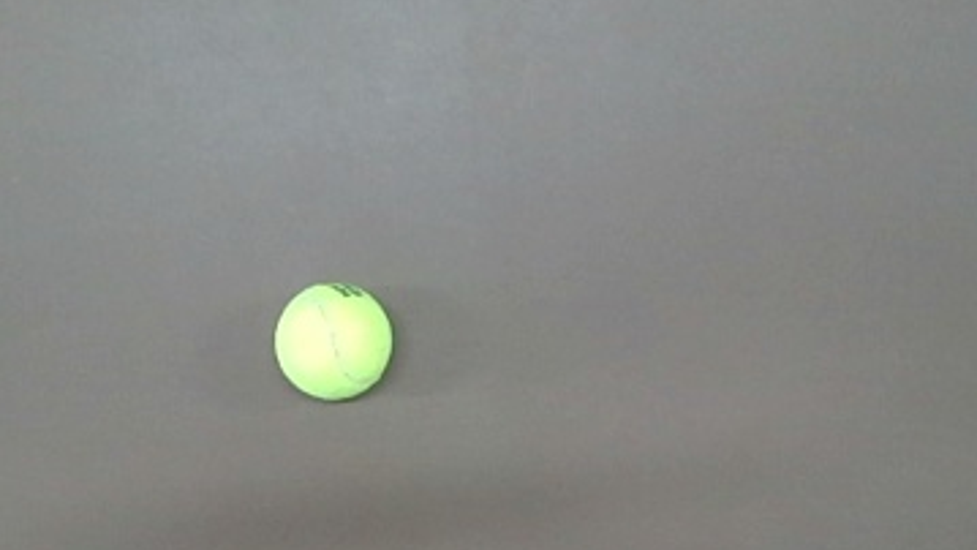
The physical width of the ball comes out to 0.067 metres.
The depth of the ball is 0.578 metres.
